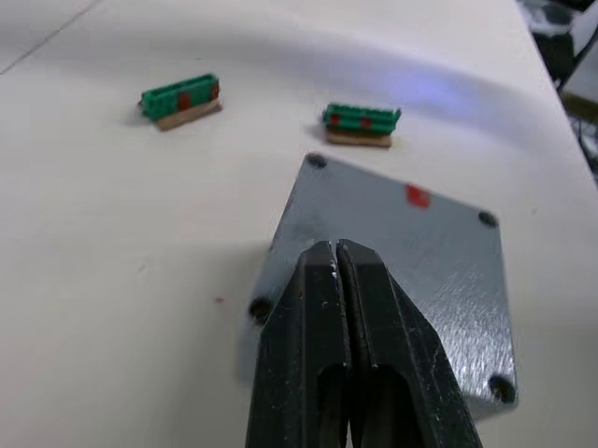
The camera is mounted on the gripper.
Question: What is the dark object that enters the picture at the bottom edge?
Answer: It is the robot's or hand-held device's gripper.

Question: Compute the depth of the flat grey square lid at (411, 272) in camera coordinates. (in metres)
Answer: 0.113 m, roughly.

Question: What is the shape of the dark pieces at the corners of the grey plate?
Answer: Round.

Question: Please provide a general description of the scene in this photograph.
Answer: A dark gripper extends from the bottom of the picture over a pale surface. Near it is a flat grey plate with dark round pieces at its corners, and farther back are two small green pieces with red marks. Some blurry items are visible beyond the edge of the surface at the upper right.

